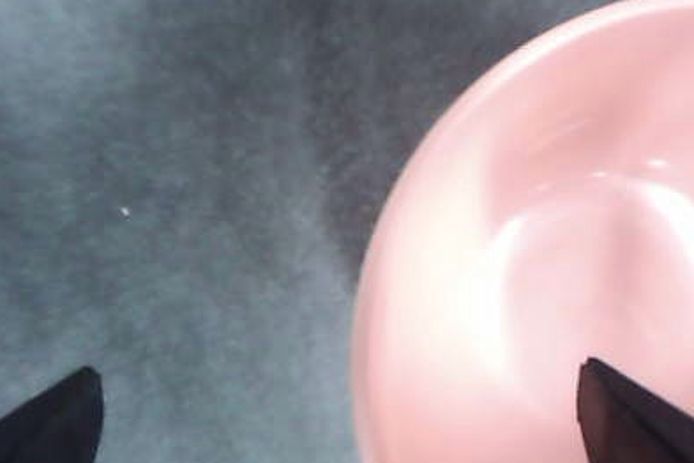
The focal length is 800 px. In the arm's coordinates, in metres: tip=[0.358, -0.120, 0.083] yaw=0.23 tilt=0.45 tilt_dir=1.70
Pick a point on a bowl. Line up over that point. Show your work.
Bowl: pixel (657, 193)
Spot straight below the gripper: (348, 382)
Offset right in the picture ≈ 0.071 m
Offset up in the picture ≈ 0.034 m
Picture right, in the arm's axes = (cos(yaw), sin(yaw)) = (cos(0.23), sin(0.23)) = (0.974, 0.228)
Picture up, in the arm's axes = (-sin(yaw), cos(yaw)) = (-0.228, 0.974)
Move = offset right * picture right + offset up * picture up = 0.071 * (0.974, 0.228) + 0.034 * (-0.228, 0.974) = (0.061, 0.049) m
New position = tip + move = (0.358, -0.120) + (0.061, 0.049) = (0.419, -0.071) m
Length of the move = sqrt(0.061^2 + 0.049^2) = 0.078 m
Lined up already (within 0.02 m)? 0.078 >= 0.02, so no
